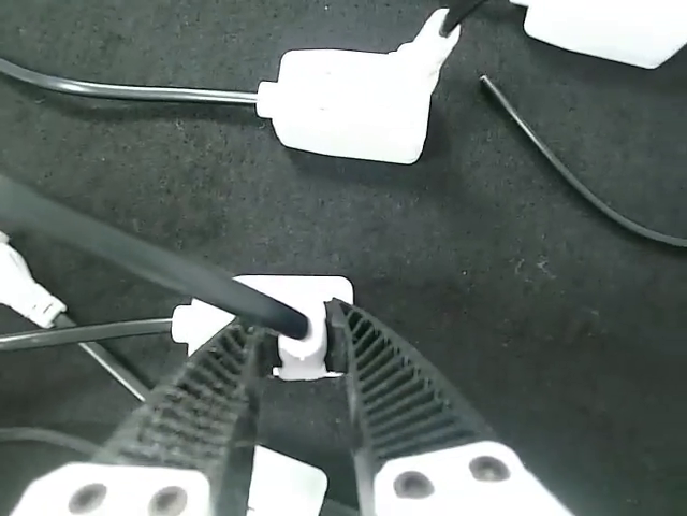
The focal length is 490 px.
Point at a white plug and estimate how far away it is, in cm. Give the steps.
Location: (335, 102)
Opposite edges: (353, 52), (384, 161)
Size in the image = √((384 − 353)² + (161 − 52)²) = 113 px
True size ≈ 3.5 cm
Distance = focal length × true size / size in the image = 490 × 3.5 / 113 = 15.2 cm
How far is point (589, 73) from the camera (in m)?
0.17
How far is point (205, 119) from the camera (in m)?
0.18
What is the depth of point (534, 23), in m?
0.16
